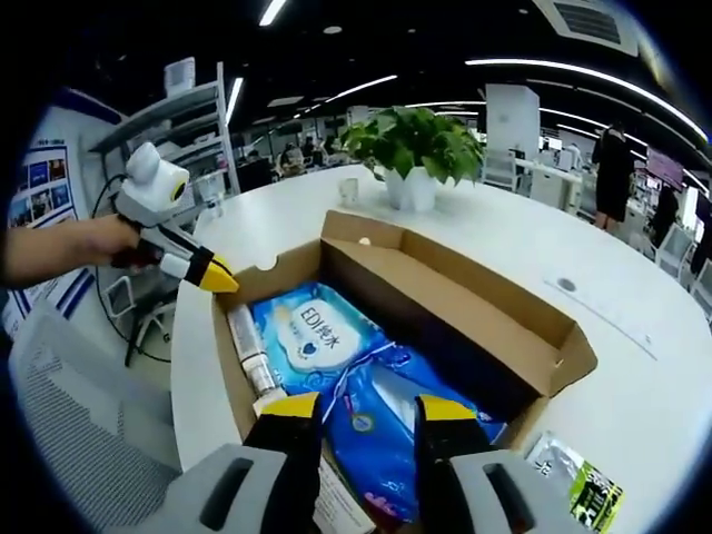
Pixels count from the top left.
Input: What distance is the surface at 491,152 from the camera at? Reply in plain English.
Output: The range from the camera to the surface at 491,152 is 249.0 cm.
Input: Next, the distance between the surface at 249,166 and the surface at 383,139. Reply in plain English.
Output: Straight-line distance, the surface at 249,166 to the surface at 383,139: 245.2 cm.
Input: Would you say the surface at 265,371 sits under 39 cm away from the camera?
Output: yes
